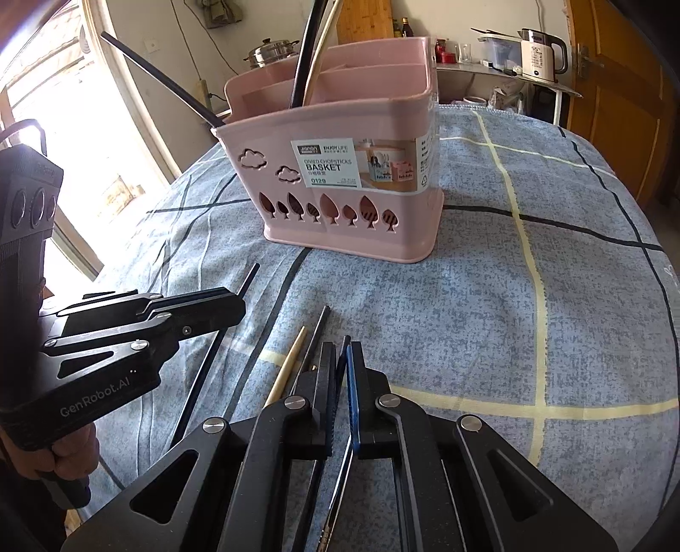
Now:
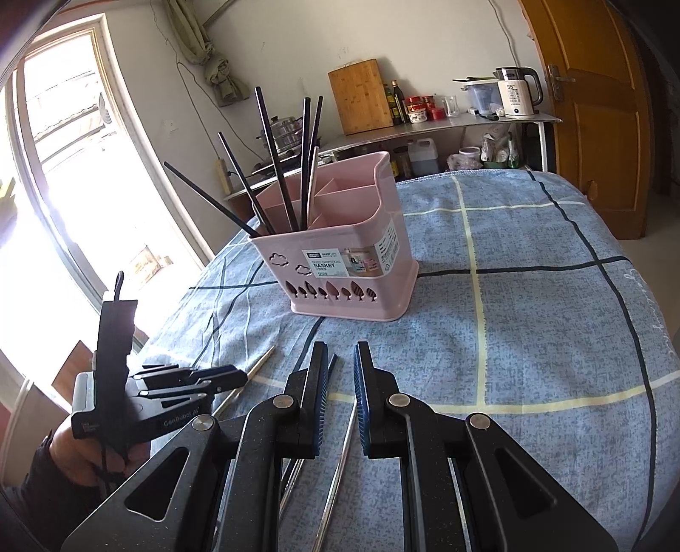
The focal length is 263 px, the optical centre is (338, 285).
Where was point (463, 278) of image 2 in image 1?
[505, 221]
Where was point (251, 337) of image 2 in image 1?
[207, 272]
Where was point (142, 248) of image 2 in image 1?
[115, 179]
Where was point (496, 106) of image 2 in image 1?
[513, 64]
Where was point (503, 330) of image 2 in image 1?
[565, 301]
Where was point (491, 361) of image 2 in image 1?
[551, 342]
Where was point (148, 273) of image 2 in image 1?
[120, 204]
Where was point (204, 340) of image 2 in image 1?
[151, 276]
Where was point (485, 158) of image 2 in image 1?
hidden
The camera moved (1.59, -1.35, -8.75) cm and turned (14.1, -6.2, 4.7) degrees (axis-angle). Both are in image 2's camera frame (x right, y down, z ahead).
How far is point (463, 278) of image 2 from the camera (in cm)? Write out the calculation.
Same point in image 1: (505, 221)
Lens distortion: too large to triangulate
Depth ≈ 25.3 cm
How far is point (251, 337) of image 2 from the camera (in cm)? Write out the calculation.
Same point in image 1: (207, 272)
Lens distortion: too large to triangulate
Depth ≈ 29.7 cm
